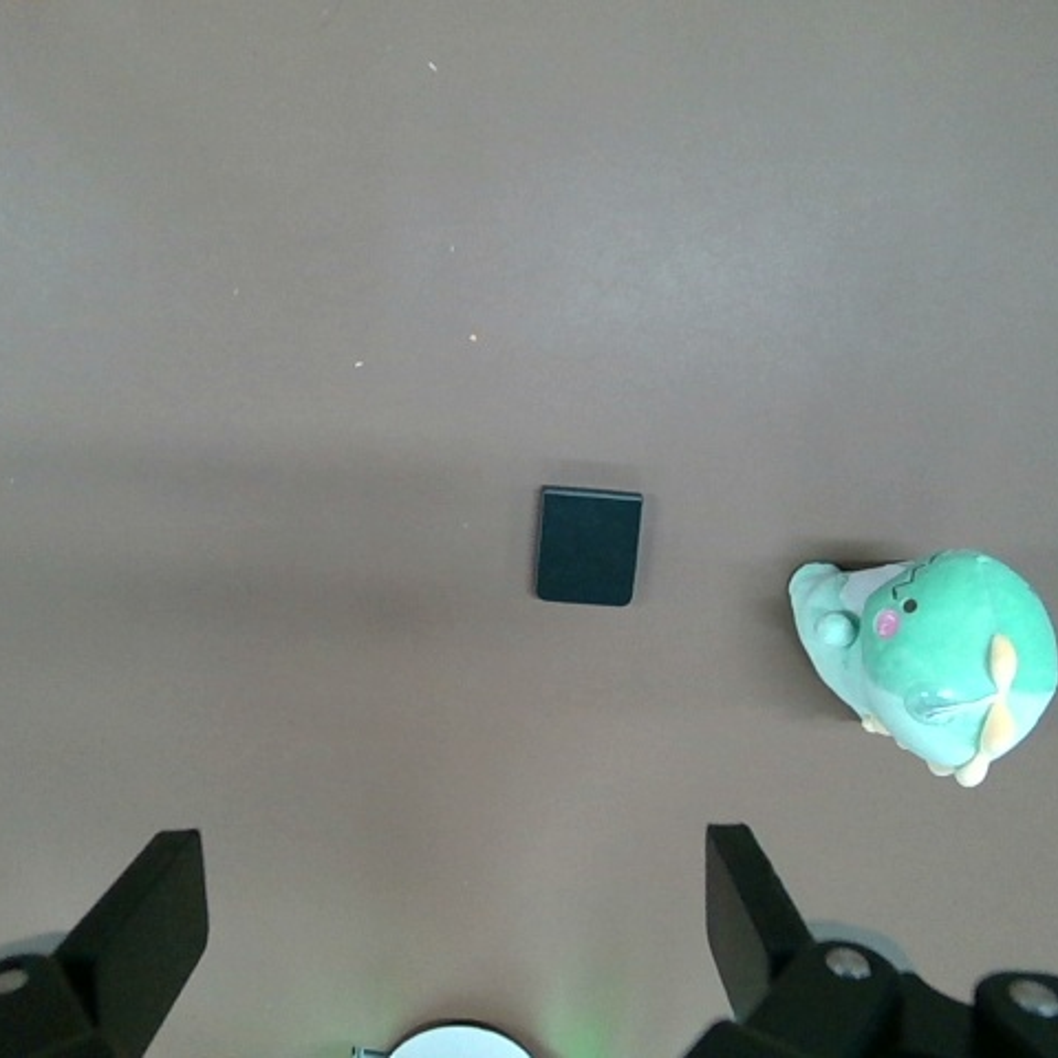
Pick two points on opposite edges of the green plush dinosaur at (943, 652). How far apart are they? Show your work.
Actual size ≈ 14.3 cm
Edge pixels: (861, 570), (1026, 735)
Size in the image = √((1026 − 861)² + (735 − 570)²) = 233 px
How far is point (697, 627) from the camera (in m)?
0.638
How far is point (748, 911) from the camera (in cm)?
12.1
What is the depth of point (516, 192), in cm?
57.8
